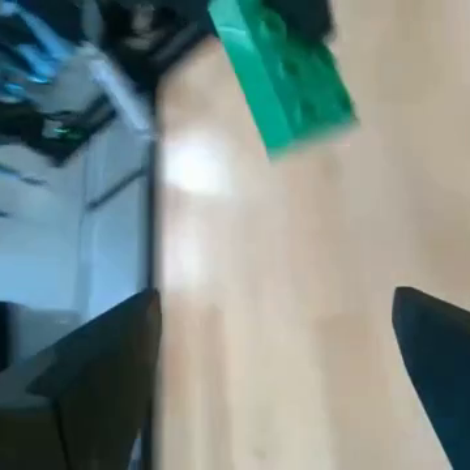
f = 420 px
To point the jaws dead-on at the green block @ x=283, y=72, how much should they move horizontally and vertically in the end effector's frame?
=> It's 0.3 centimetres to the right and 5.6 centimetres up.
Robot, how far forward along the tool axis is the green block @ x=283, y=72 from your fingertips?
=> Still 5.9 centimetres.
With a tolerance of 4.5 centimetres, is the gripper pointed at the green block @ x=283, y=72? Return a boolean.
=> false
